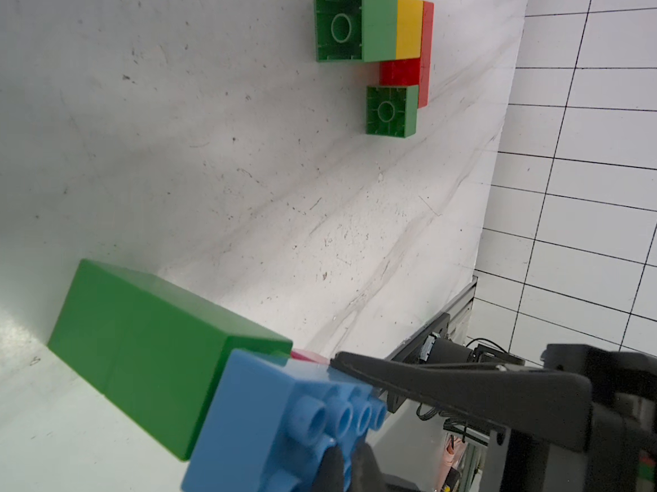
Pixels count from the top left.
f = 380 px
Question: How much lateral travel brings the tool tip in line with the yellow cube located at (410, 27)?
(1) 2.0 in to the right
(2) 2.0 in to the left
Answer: 1

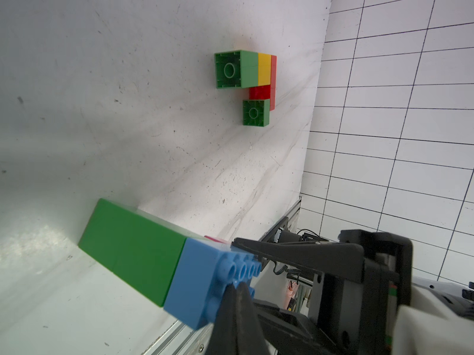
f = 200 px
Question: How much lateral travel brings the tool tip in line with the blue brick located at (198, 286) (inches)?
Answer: 0.5 in to the left

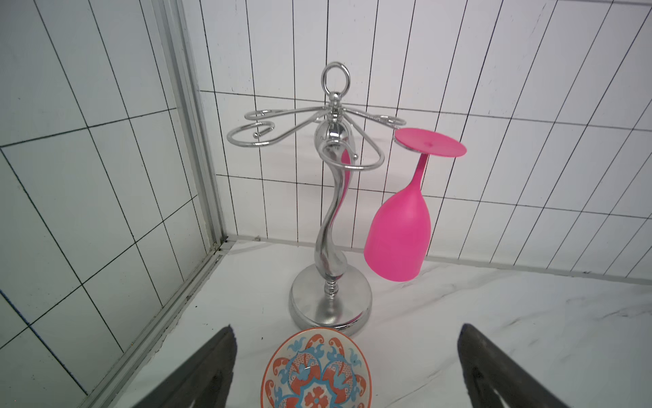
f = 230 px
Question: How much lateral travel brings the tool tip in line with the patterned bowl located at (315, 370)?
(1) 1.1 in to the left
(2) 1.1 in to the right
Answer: 1

